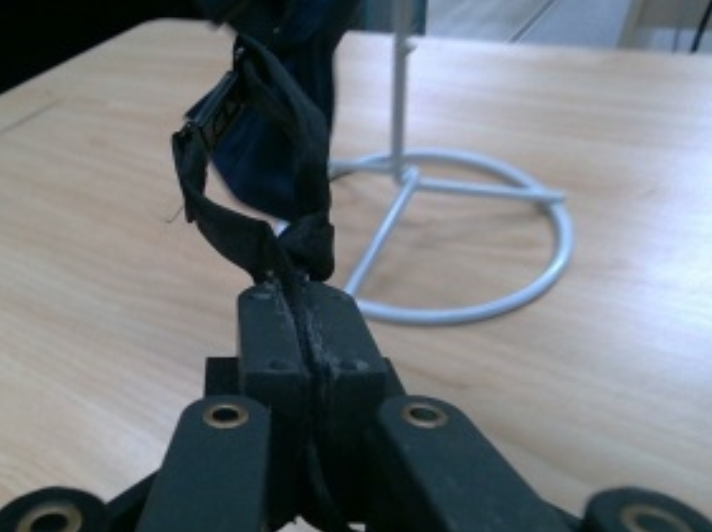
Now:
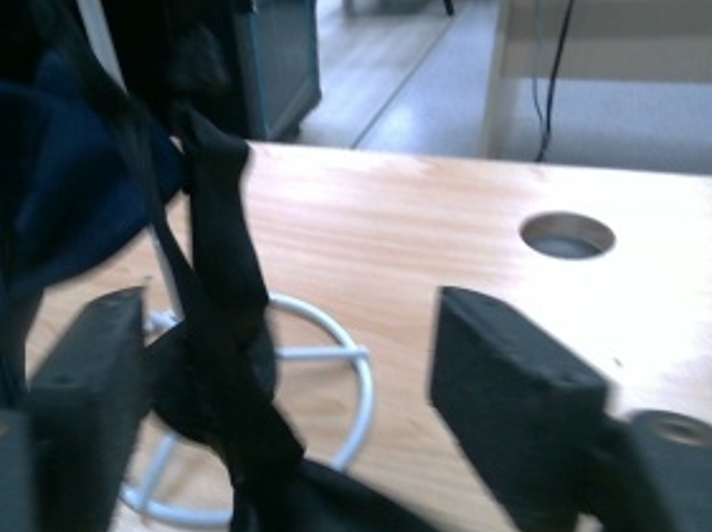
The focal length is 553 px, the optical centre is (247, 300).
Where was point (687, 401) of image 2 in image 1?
out of view
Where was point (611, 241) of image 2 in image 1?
out of view
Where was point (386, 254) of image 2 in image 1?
[568, 127]
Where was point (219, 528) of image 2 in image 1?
[424, 324]
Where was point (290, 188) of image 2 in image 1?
[455, 73]
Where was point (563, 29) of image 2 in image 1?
out of view
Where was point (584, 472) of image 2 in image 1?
on the gripper
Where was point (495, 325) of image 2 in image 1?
on the gripper
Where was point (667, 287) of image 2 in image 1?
out of view
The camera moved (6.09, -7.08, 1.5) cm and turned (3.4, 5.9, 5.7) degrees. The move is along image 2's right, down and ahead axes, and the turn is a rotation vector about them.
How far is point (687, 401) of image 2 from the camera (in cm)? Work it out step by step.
Same point in image 1: out of view, so can't triangulate
Estimated depth ≈ 22.6 cm
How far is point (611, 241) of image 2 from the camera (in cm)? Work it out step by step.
Same point in image 1: out of view, so can't triangulate
Estimated depth ≈ 30.9 cm
